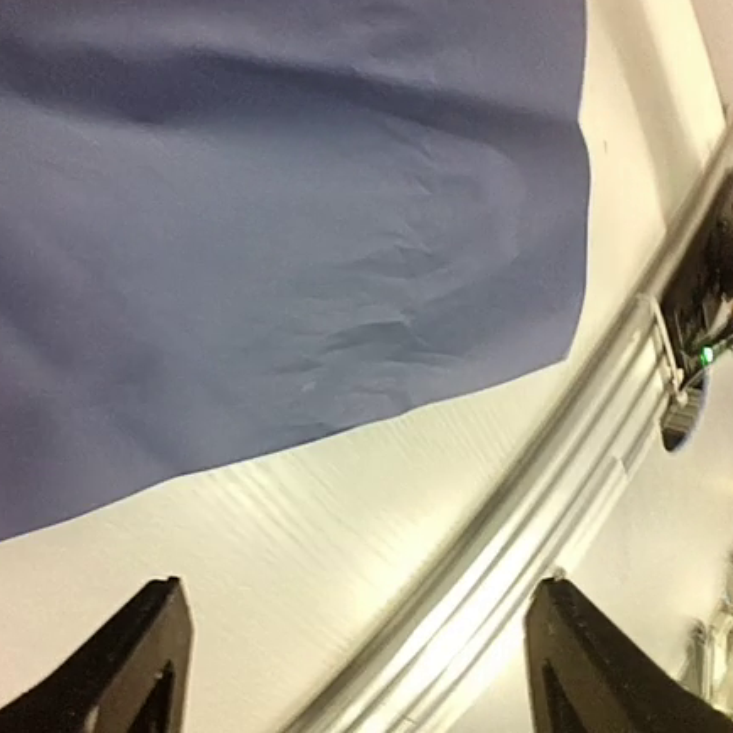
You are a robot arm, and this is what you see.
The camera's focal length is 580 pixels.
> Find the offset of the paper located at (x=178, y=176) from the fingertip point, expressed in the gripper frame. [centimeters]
6.1 centimeters left / 5.3 centimeters up / 11.5 centimeters forward
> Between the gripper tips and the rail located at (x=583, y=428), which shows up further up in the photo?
the rail located at (x=583, y=428)
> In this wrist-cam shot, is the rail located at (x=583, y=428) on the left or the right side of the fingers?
right
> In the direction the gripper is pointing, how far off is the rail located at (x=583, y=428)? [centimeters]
~19.5 centimeters
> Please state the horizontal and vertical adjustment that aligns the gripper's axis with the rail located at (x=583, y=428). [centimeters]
12.6 centimeters right / 10.6 centimeters down
